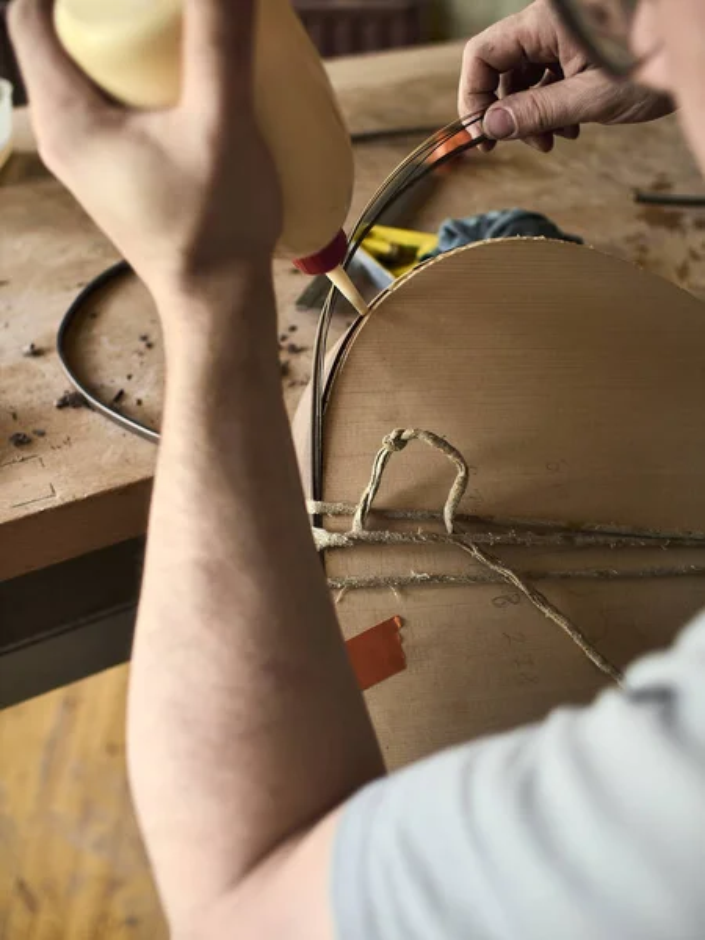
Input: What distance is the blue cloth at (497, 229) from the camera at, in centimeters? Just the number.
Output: 113.8
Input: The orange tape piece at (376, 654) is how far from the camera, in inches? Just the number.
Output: 32.6
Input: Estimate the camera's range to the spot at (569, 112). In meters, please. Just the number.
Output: 0.931
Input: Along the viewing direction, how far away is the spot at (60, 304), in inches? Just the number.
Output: 44.0
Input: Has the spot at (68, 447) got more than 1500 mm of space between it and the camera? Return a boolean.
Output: False
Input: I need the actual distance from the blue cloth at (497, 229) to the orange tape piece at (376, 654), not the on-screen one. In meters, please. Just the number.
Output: 0.458
